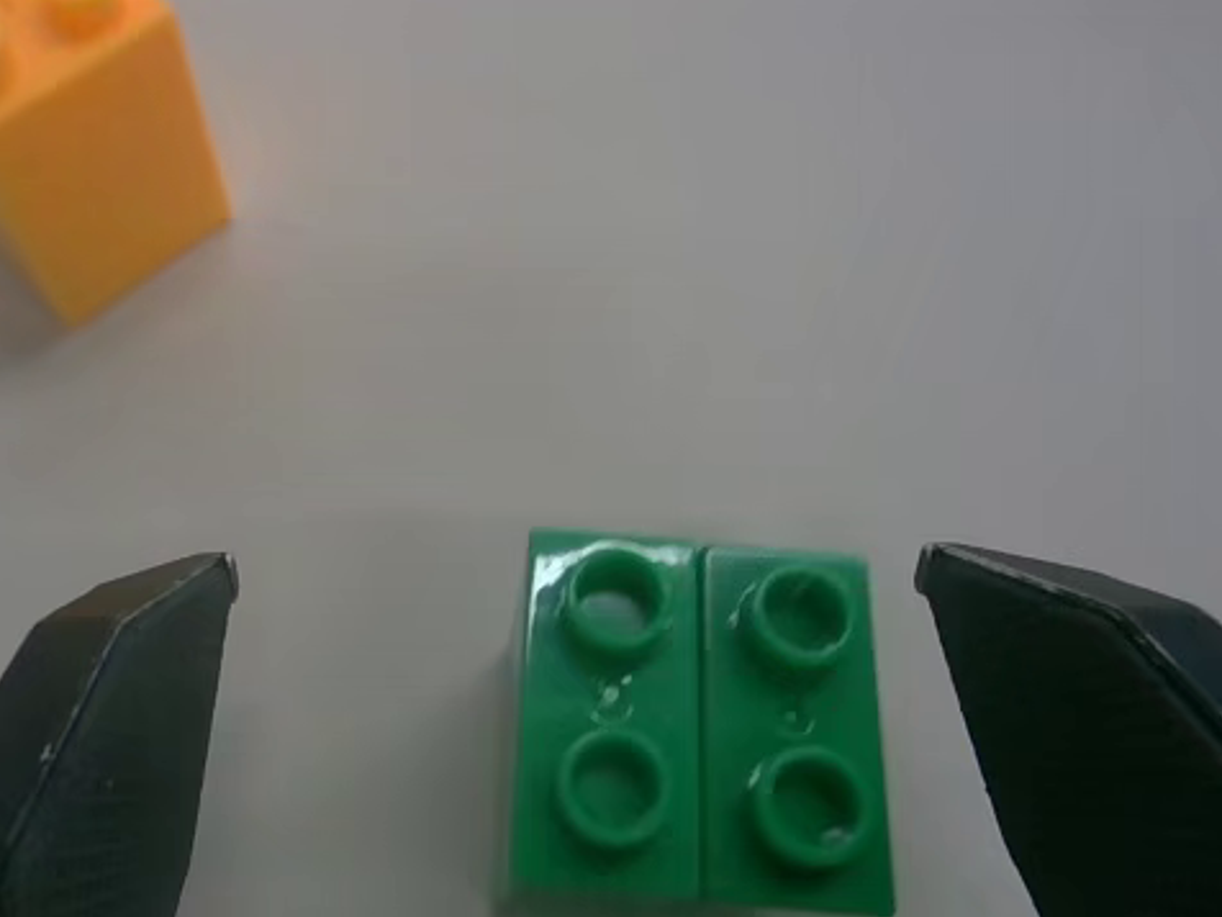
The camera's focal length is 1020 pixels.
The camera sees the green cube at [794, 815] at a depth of 3.4 inches.
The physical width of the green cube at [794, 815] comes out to 0.6 inches.
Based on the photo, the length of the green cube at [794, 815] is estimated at 1.2 inches.
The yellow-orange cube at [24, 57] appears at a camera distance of 4.6 inches.
